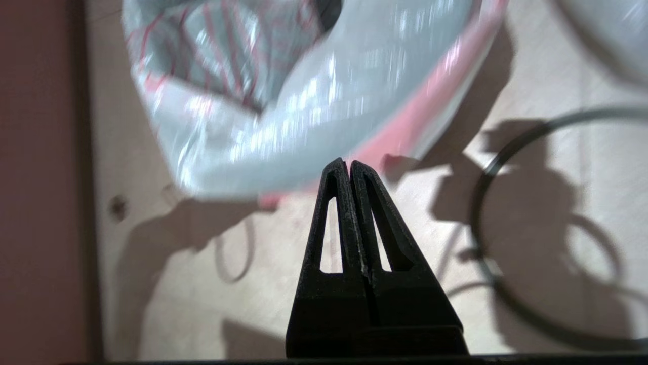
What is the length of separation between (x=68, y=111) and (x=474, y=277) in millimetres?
881

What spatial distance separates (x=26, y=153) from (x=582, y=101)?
94.7 cm

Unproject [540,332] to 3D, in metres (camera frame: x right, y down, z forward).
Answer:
(0.243, 0.168, 0.364)

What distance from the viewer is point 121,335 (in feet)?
2.51

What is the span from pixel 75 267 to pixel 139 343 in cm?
23.0

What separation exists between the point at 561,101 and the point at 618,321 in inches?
9.21

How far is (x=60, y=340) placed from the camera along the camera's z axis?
28.05 inches

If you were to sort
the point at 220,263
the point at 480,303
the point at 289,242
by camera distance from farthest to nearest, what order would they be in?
1. the point at 220,263
2. the point at 289,242
3. the point at 480,303

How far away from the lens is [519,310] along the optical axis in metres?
0.38

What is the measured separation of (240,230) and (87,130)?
49.8 cm

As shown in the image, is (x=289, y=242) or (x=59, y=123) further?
(x=59, y=123)

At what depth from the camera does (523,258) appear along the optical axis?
0.37 m

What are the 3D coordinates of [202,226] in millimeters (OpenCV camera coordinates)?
(-243, 85, 644)

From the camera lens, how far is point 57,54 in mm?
715

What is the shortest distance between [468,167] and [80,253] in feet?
2.77

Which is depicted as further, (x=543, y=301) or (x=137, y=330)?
(x=137, y=330)

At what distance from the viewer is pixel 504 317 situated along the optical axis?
383mm

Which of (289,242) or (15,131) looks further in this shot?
(15,131)

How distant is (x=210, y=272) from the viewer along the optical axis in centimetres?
63.9

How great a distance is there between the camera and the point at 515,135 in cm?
36.9

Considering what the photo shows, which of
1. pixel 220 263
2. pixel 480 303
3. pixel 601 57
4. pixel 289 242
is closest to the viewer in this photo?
pixel 601 57

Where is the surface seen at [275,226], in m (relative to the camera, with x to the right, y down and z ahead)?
(-0.084, 0.072, 0.550)

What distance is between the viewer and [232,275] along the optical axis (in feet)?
2.00
